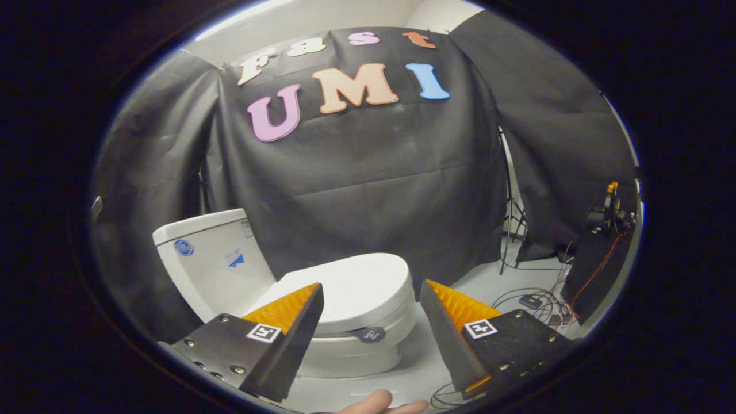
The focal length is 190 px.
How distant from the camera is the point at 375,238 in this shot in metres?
0.81

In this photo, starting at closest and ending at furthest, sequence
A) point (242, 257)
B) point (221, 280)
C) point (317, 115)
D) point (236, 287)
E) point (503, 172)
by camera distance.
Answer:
point (221, 280), point (236, 287), point (242, 257), point (317, 115), point (503, 172)

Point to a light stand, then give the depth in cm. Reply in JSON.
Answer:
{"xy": [510, 213], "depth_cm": 95.5}

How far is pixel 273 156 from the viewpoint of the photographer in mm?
766

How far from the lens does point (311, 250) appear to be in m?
0.83

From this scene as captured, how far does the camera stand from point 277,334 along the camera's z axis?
6.2 centimetres

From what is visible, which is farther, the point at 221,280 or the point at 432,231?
the point at 432,231

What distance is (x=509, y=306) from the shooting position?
57.5 cm

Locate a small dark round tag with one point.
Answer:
(368, 333)

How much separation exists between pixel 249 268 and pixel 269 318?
56.3cm

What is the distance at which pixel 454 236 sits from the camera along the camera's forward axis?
2.765 feet

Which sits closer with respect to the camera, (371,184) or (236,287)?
(236,287)

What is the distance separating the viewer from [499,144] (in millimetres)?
798

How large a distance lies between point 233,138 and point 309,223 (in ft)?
2.31

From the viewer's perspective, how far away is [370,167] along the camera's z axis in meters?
0.78

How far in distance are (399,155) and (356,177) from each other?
0.21m

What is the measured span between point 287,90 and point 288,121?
0.746 feet

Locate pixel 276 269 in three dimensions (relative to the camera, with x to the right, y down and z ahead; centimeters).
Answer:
(-49.7, 33.0, 85.0)

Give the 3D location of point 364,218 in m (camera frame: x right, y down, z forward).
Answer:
(-0.034, 0.021, 0.806)
